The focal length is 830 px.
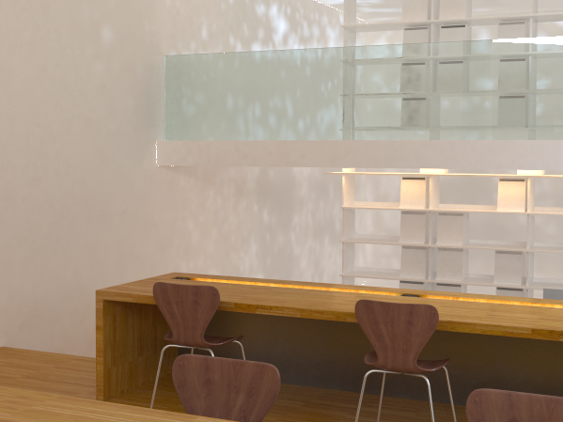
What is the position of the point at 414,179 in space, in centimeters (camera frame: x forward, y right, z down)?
(780, 125, -29)

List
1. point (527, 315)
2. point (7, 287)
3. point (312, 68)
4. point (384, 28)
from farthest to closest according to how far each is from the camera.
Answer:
1. point (384, 28)
2. point (312, 68)
3. point (7, 287)
4. point (527, 315)

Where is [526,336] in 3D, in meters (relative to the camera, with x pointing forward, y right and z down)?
(3.58, 1.06, 0.54)

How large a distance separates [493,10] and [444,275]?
4930 millimetres

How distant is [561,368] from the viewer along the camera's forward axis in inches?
166

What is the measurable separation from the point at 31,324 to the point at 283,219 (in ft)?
13.7

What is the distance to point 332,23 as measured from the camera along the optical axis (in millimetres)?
11006

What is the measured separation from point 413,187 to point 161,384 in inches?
145

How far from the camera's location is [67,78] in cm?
641

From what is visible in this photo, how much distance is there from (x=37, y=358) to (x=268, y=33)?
502 centimetres

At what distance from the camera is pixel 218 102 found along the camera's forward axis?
24.0 feet

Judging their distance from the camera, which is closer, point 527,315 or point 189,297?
point 527,315

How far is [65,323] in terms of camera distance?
6.51 metres

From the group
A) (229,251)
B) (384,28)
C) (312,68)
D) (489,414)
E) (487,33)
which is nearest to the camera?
(489,414)

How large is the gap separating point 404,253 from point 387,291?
342 cm

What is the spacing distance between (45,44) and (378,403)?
361cm

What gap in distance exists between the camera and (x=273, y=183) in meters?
9.62

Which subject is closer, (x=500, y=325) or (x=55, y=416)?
(x=55, y=416)

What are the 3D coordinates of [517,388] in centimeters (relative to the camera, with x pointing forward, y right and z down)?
(433, 123, 93)

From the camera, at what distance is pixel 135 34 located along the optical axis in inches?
282

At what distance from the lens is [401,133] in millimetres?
6601

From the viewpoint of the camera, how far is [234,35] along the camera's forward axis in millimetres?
8678

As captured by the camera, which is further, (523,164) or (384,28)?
(384,28)
